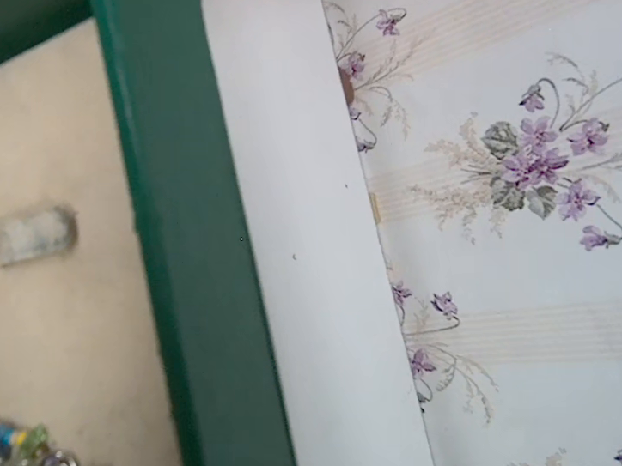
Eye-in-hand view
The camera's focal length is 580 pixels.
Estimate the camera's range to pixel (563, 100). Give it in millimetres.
Around 422 mm.
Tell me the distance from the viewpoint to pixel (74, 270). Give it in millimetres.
It's about 98 mm away.
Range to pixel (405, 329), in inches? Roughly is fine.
Roughly 20 in from the viewpoint.
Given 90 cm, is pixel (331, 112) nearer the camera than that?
yes
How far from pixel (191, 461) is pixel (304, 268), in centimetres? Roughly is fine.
They're about 33 cm apart.
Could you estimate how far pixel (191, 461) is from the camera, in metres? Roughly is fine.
Depth: 0.07 m.
